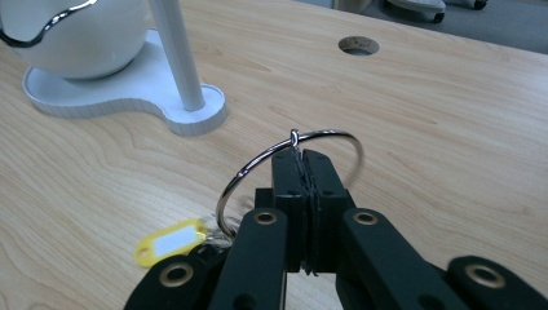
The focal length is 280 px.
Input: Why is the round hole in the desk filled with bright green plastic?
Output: It isn't; there's no bright green plastic in it.
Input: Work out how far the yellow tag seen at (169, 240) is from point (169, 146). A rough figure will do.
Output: 0.09 meters
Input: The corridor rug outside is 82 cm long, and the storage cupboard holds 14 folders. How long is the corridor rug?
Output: 82 cm
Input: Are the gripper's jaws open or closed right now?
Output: Closed, pinching the metal ring.
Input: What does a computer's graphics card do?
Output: It processes and renders the images that are shown on a screen.
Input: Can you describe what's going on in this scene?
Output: A black gripper is holding a shiny metal ring with a key tag over a light wood-grain desk. A rounded white object with a curved chrome strip sits beside a white stand at the upper left. A round hole in the desktop and part of the floor can be seen further back.
